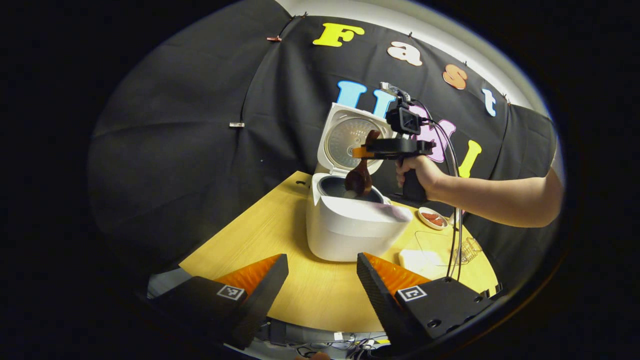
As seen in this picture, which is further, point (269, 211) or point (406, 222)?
point (269, 211)

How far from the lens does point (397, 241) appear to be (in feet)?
1.600

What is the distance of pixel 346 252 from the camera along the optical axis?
31.8 cm

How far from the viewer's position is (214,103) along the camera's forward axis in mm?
530

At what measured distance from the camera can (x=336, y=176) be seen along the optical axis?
1.687 ft

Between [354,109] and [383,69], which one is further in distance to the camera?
[383,69]

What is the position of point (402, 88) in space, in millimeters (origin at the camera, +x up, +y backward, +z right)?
(587, -638, 453)

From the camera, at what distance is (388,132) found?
1.519 feet

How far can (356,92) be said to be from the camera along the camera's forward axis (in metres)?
0.713

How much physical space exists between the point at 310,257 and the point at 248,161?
72.5cm

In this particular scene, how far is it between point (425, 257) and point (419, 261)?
45 mm

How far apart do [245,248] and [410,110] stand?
0.983m

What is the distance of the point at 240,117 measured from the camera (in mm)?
727

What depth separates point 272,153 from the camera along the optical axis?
0.883 meters

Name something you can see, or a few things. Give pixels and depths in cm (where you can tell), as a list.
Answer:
- dark reddish-brown wooden spoon (361,175)
- clear plastic tray (440,244)
- small wire rack (469,250)
- pale wooden round table (250,230): 38.2 cm

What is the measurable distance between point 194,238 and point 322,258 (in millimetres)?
783

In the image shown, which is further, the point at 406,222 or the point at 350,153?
the point at 350,153

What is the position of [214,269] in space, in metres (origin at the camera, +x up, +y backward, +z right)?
(-0.205, -0.228, -0.219)
